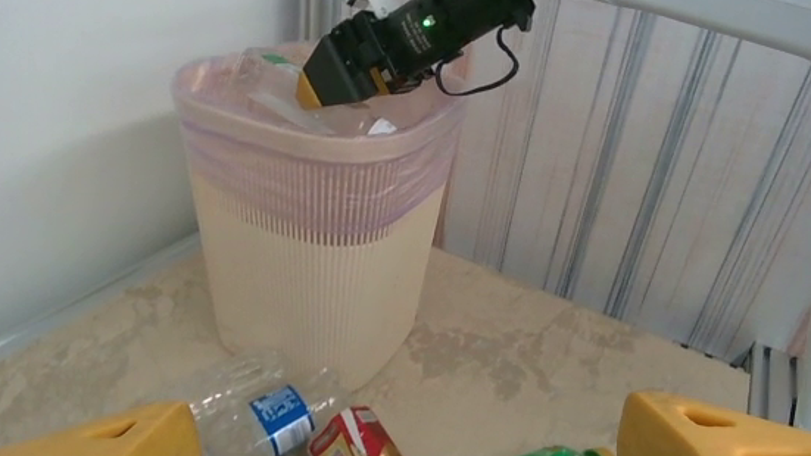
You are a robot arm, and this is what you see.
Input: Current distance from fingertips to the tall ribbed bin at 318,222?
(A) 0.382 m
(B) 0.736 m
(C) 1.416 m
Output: (A)
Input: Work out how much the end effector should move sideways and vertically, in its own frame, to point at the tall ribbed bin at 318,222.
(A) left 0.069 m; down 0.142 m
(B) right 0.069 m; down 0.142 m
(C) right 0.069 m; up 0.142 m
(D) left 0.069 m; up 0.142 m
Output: (A)
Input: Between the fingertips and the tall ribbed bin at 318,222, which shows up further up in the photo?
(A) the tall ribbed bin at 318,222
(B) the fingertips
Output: (A)
